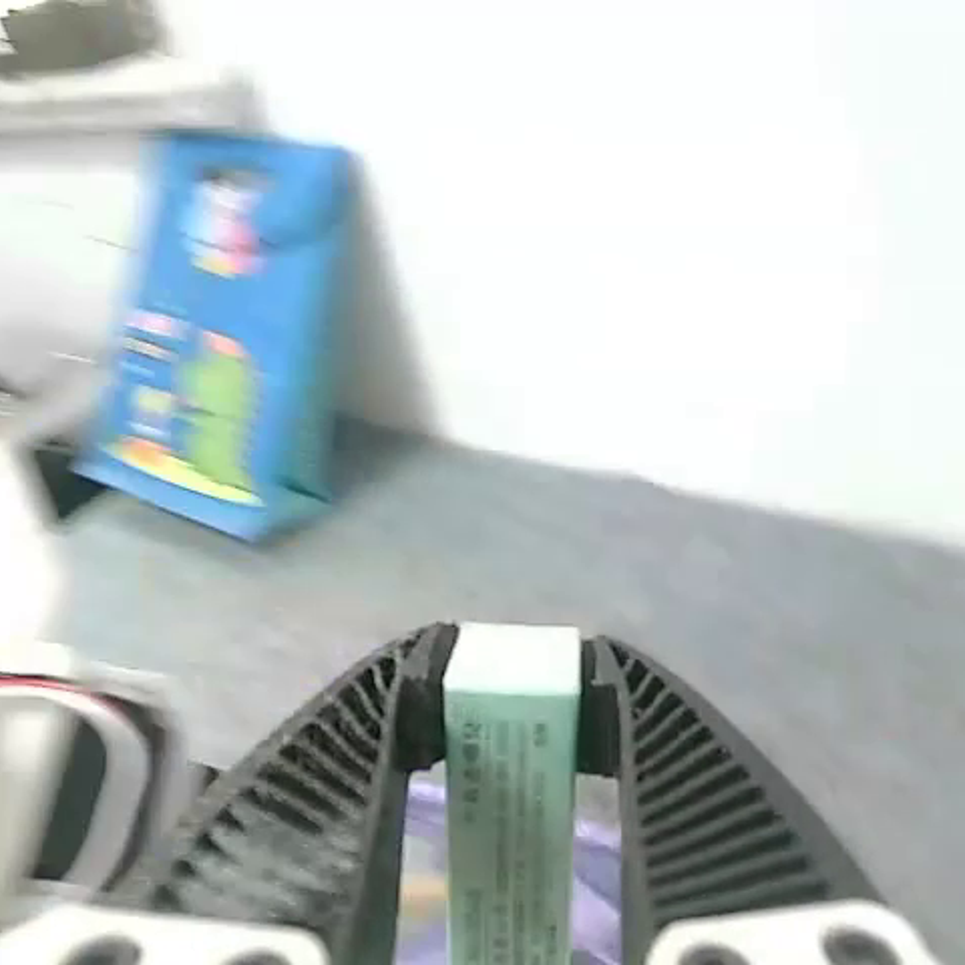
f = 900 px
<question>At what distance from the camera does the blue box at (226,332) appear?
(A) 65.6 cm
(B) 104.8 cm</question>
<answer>(A)</answer>
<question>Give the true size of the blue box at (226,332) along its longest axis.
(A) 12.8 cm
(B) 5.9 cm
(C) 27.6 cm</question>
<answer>(C)</answer>
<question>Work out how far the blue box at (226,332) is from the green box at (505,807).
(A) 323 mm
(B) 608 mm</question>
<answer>(B)</answer>
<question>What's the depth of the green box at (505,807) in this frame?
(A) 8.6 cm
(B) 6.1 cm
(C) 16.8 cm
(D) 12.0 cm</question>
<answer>(D)</answer>
